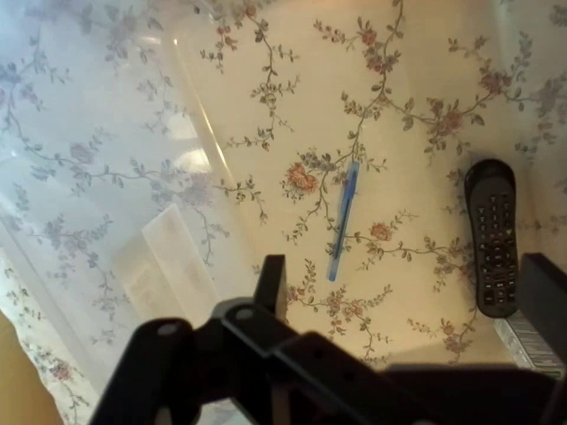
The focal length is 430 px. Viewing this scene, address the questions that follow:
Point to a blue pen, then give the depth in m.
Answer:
(344, 221), 0.499 m

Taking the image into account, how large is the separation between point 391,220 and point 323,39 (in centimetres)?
21.0

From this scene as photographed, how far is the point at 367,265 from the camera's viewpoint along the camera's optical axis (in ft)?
1.700

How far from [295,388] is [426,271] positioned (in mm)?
456

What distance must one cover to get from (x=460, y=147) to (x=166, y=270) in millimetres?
321

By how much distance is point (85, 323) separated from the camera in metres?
0.586

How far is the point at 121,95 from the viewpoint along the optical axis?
1.542 feet

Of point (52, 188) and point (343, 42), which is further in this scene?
point (52, 188)

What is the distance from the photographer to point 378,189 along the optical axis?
482 mm

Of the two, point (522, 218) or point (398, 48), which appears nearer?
point (398, 48)

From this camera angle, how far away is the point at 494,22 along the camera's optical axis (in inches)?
15.92

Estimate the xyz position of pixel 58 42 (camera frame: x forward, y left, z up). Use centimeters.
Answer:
(47.3, 23.1, 17.5)

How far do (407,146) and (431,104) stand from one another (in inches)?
1.97

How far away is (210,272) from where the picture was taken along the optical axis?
0.535 metres

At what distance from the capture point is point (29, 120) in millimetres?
503

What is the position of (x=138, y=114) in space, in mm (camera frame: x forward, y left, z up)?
(474, 151, 103)

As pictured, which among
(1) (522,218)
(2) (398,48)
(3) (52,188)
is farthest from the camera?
(3) (52,188)

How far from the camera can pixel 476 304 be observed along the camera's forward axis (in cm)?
49.8
